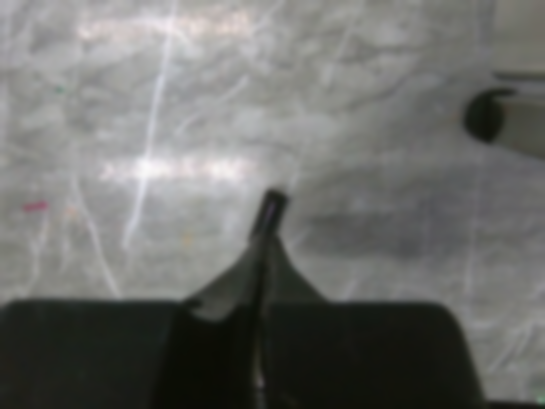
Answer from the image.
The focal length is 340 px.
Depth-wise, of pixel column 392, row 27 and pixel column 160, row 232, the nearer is pixel column 392, row 27.
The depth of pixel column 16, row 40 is 16 cm.
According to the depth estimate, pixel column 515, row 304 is 18 cm from the camera.
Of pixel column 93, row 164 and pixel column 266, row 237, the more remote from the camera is pixel column 93, row 164.
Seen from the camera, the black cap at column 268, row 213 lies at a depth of 17 cm.
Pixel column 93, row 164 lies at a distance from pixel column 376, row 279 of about 16 cm.
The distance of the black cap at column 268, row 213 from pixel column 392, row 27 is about 10 cm.
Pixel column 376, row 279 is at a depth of 18 cm.
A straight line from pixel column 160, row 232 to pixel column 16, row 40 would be 11 cm long.
